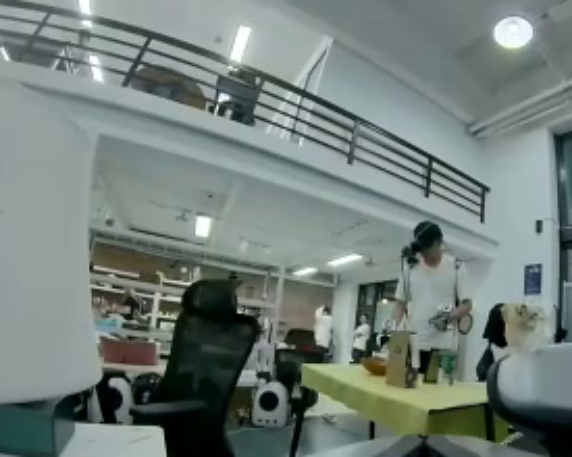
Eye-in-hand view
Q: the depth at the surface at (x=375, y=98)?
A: 4.39 meters.
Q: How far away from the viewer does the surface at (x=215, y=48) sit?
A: 5.91 meters.
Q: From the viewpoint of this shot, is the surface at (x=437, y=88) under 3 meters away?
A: Nope.
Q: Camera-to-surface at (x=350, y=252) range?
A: 5.59 meters.
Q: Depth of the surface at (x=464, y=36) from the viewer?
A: 4.29 meters.
